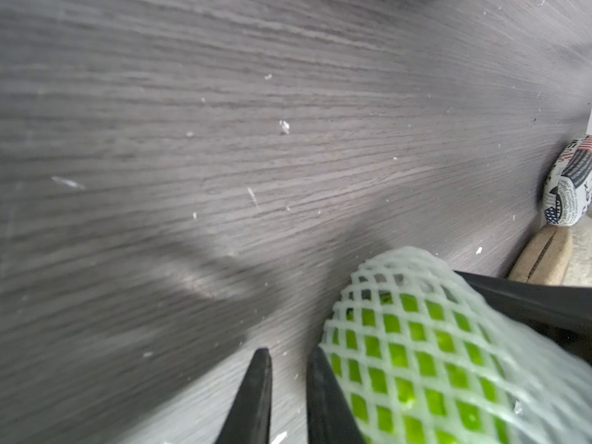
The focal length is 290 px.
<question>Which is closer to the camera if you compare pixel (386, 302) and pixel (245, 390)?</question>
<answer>Pixel (245, 390)</answer>
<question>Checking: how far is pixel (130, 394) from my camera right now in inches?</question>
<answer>Around 3.2 inches</answer>
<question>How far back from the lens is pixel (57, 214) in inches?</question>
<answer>Around 2.4 inches</answer>
